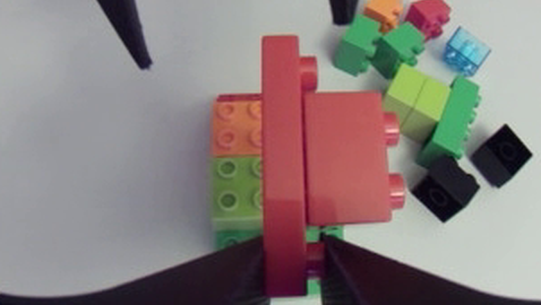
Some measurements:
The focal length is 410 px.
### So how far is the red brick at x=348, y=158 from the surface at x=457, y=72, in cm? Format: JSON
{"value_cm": 23.1}

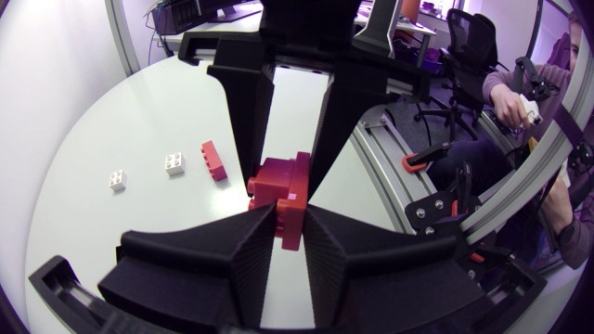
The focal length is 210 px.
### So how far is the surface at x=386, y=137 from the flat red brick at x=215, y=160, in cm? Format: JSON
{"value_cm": 28.1}

